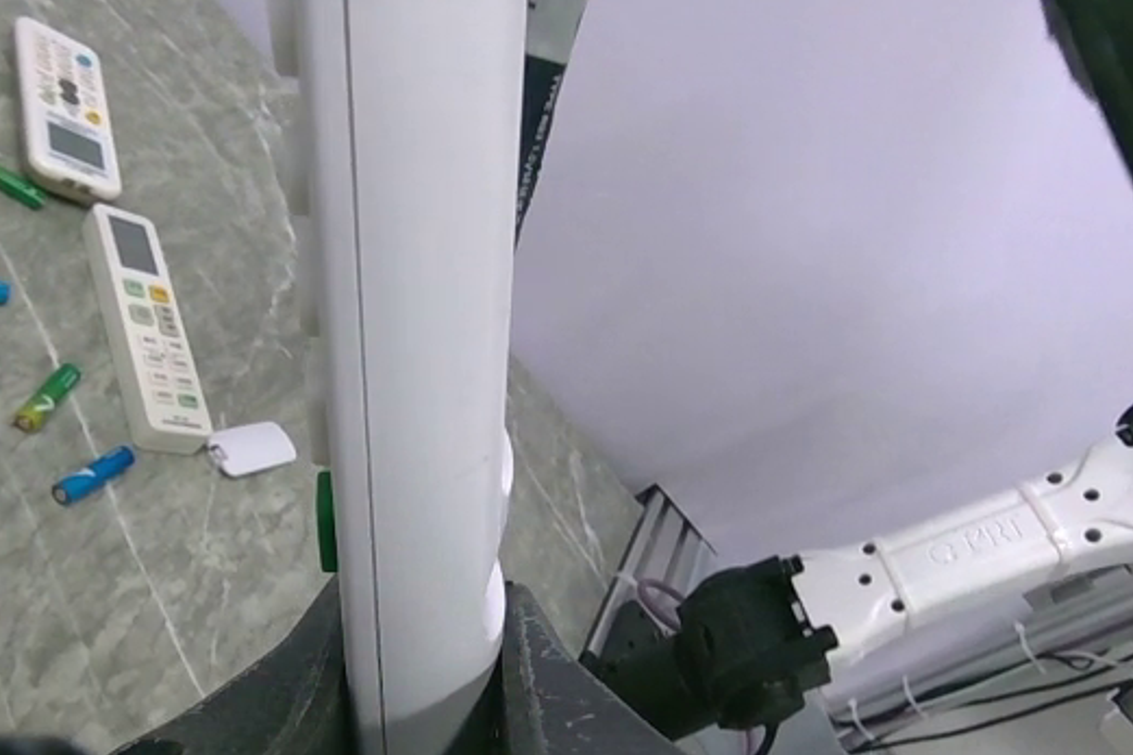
Query: What's the z-distance of the white remote control @ (164, 401) from the camera? Tell me briefly.
Result: Maybe 42 cm.
Query: Could a parallel gripper set to 5 cm close around the white remote control @ (164, 401)? Write 1 for yes and 0 for no.
Result: 1
Query: how far away is the battery @ (33, 412) from the camera in this shot
Tell me briefly.
Result: I'd estimate 37 cm.
